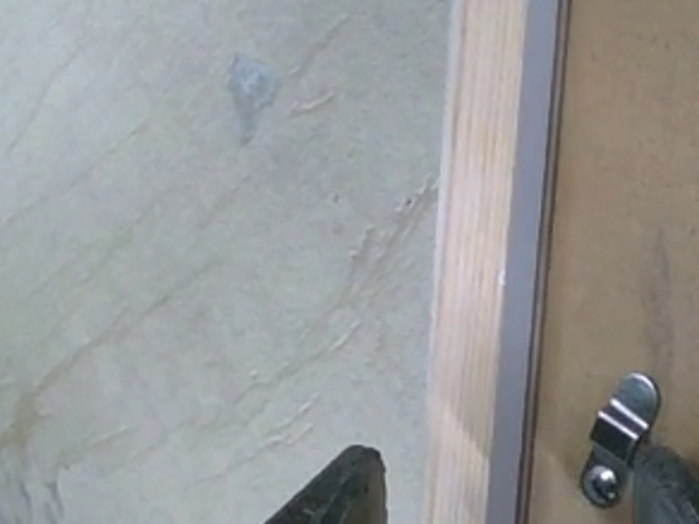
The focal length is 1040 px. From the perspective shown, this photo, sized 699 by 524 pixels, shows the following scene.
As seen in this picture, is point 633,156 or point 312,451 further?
point 312,451

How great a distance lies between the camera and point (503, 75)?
6.14 inches

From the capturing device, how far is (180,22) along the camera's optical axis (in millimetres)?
247

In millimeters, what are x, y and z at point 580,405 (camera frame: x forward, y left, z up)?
(158, -36, -22)

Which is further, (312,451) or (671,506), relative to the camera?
(312,451)

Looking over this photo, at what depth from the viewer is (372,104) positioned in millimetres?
203

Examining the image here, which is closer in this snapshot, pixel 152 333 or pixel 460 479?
pixel 460 479

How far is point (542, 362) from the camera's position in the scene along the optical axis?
0.16 metres

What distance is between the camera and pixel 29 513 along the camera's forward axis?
319 millimetres

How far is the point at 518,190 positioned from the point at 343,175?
61 millimetres

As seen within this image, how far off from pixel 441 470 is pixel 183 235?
105 millimetres

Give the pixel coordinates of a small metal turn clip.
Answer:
(618,439)

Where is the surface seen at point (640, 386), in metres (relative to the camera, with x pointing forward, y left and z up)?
(0.149, -0.043, -0.018)

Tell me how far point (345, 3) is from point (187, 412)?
0.346 ft

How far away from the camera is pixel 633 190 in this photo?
0.15 m

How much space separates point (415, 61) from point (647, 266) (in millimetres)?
68

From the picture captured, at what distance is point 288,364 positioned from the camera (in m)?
0.23

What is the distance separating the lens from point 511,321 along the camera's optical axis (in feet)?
0.52
